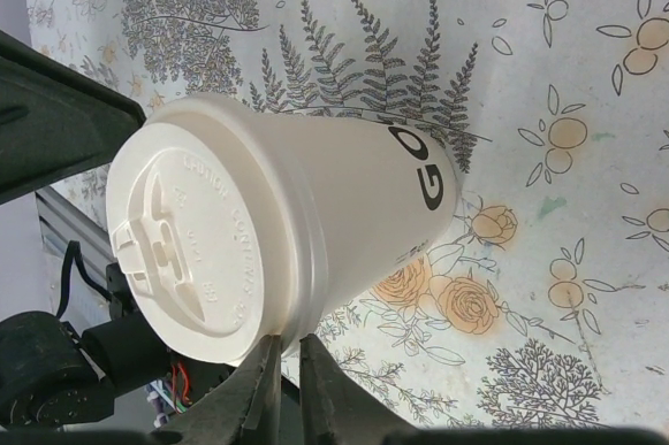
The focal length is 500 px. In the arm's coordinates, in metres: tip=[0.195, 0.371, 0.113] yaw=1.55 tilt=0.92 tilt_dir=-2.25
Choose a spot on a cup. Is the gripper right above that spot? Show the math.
Cup: pixel (272, 207)
Where the gripper would land: (470, 260)
Gap right in the picture ≈ -0.001 m
Gap up in the picture ≈ 0.042 m
Picture right, in the arm's axes = (cos(yaw), sin(yaw)) = (cos(1.55), sin(1.55)) = (0.021, 1.000)
Picture up, in the arm's axes = (-sin(yaw), cos(yaw)) = (-1.000, 0.021)
Move = gap right × picture right + gap up × picture up = -0.001 × (0.021, 1.000) + 0.042 × (-1.000, 0.021) = (-0.042, 0.000) m
New position = tip + move = (0.195, 0.371) + (-0.042, 0.000) = (0.153, 0.371) m
Distance to move = √((-0.042)² + 0.000²) = 0.042 m
Lined up (within 0.02 m)? 0.042 ≥ 0.02, so no
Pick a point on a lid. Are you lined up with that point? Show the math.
Lid: pixel (181, 223)
Where the gripper would land: (470, 260)
Gap right in the picture ≈ -0.039 m
Gap up in the picture ≈ 0.032 m
Picture right, in the arm's axes = (cos(yaw), sin(yaw)) = (cos(1.55), sin(1.55)) = (0.021, 1.000)
Picture up, in the arm's axes = (-sin(yaw), cos(yaw)) = (-1.000, 0.021)
Move = gap right × picture right + gap up × picture up = -0.039 × (0.021, 1.000) + 0.032 × (-1.000, 0.021) = (-0.033, -0.038) m
New position = tip + move = (0.195, 0.371) + (-0.033, -0.038) = (0.162, 0.333) m
Distance to move = √((-0.033)² + (-0.038)²) = 0.050 m
Lined up (within 0.02 m)? 0.050 ≥ 0.02, so no
